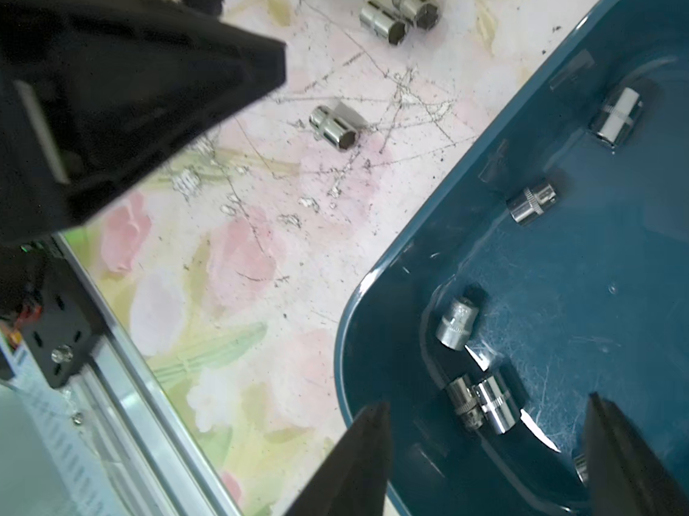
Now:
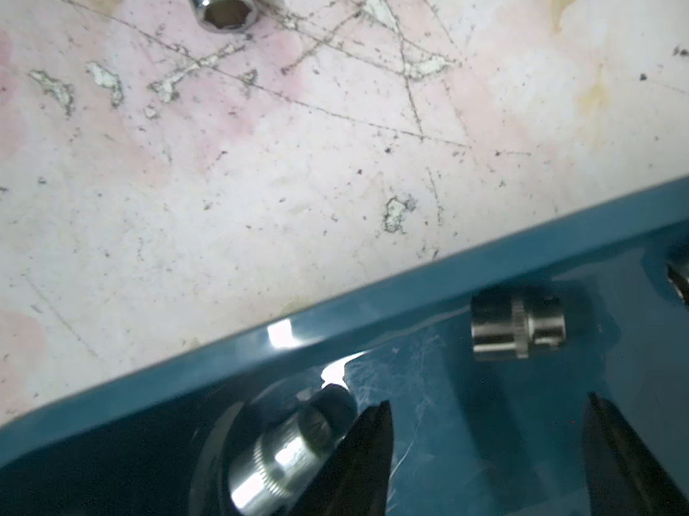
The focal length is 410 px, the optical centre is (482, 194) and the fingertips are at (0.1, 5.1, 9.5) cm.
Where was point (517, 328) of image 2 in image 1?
[530, 200]
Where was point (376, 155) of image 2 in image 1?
[437, 165]
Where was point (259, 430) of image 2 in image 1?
[441, 315]
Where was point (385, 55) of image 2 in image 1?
[421, 117]
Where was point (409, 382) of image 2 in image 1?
[500, 261]
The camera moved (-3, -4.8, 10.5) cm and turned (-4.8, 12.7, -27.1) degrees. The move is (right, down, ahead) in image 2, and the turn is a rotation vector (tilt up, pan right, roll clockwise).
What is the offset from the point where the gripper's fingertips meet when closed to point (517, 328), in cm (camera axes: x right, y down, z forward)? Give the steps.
Match in image 1: (530, 200)
Lens distortion: small
Without the rotation = (530, 200) rotated by (4.8, -12.7, 27.1) degrees = (442, 167)
Disparity in y = 167 − 328 = -161 px
Pixels from centre = 167 − 194 = -27 px
Depth = (focal length × move down − pixels from centre × move ahead) / disparity = (410 × (-4.8) − (-27) × 10.5) / (-161) = (-1968 − (-283.5)) / (-161) = -1684.5 / (-161) = 10.5 cm
Right of the camera ≈ 0.9 cm
Down from the camera ≈ 3.2 cm
From the fingertips = (right, down, depth) − fingertips = (0.9, 3.2, 10.5) − (0.1, 5.1, 9.5) = (0.8, -1.9, 1.0) cm
If I closed now, would that point be between the fingertips? no
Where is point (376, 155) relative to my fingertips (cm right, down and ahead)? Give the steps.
Match in image 1: (437, 165)
Lens distortion: small
Without the rotation = (437, 165) rotated by (4.8, -12.7, 27.1) degrees = (372, 89)
Disparity in y = 89 − 155 = -66 px
Pixels from centre = 89 − 194 = -105 px
Depth = (focal length × move down − pixels from centre × move ahead) / disparity = (410 × (-4.8) − (-105) × 10.5) / (-66) = (-1968 − (-1102.5)) / (-66) = -865.5 / (-66) = 13.1 cm
Right of the camera = (x − centre x) × depth / focal length = (376 − 482) × 13.1 / 410 = -3.4 cm
Down from the camera = (y − centre y) × depth / focal length = (155 − 194) × 13.1 / 410 = -1.2 cm
From the fingertips = (right, down, depth) − fingertips = (-3.4, -1.2, 13.1) − (0.1, 5.1, 9.5) = (-3.5, -6.3, 3.6) cm
If I closed now, would that point be between the fingertips? no
